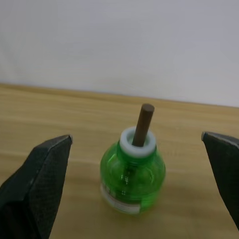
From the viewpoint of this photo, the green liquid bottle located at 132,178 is four inches away.
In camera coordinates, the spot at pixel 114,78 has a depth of nine inches.
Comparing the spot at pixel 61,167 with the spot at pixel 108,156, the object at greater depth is the spot at pixel 108,156.
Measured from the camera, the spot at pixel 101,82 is nine inches away.
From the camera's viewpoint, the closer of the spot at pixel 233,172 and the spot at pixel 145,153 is the spot at pixel 233,172.
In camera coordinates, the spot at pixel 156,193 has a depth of four inches.
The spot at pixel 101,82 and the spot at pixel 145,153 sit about six inches from each other.
